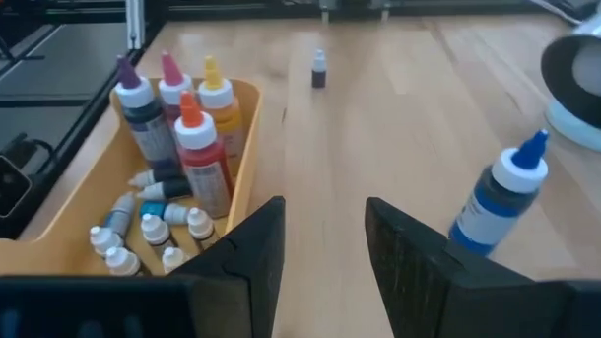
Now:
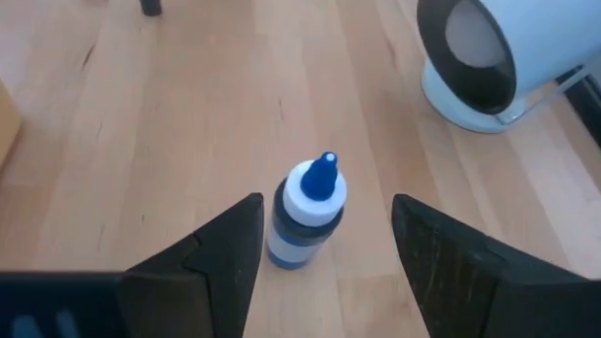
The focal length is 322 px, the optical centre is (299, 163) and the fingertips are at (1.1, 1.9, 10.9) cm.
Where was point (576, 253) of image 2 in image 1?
out of view
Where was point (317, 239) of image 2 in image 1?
[520, 208]
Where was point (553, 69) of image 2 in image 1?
out of view
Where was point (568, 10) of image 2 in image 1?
out of view
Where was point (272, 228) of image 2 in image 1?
[475, 202]
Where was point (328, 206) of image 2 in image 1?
[535, 174]
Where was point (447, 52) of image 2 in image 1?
[576, 88]
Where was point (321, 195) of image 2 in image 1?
[530, 165]
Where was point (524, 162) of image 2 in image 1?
out of view
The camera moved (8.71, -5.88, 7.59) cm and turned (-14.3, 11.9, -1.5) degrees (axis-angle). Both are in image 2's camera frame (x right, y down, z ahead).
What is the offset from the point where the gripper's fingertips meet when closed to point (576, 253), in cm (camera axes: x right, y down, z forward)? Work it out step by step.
In image 1: out of view, so can't triangulate
Estimated depth ≈ 24.6 cm
Right of the camera ≈ 21.5 cm
Down from the camera ≈ 7.0 cm
From the fingertips = (right, down, depth) − fingertips = (21.5, 7.0, 24.6) − (1.1, 1.9, 10.9) = (20.4, 5.1, 13.7) cm
Would closing now pinch that exact spot? no
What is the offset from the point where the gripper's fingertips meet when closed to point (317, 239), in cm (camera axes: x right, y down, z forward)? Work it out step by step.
In image 1: (520, 208)
Lens distortion: small
Without the rotation = (520, 208) rotated by (14.3, -11.9, 1.5) degrees = (432, 131)
Shift in x = 432 − 317 = 115 px
Pixels from centre = 432 − 299 = 133 px
Depth = (focal length × move right − pixels from centre × move ahead) ÷ shift = (322 × 8.71 − 133 × 7.59) ÷ 115 = (2804.62 − 1009.47) ÷ 115 = 1795.15 ÷ 115 = 15.6 cm
Right of the camera = (x − centre x) × depth ÷ focal length = (317 − 299) × 15.6 ÷ 322 = 0.9 cm
Down from the camera = (y − centre y) × depth ÷ focal length = (239 − 163) × 15.6 ÷ 322 = 3.7 cm
From the fingertips = (right, down, depth) − fingertips = (0.9, 3.7, 15.6) − (1.1, 1.9, 10.9) = (-0.2, 1.8, 4.7) cm
Would closing now pinch that exact spot? no
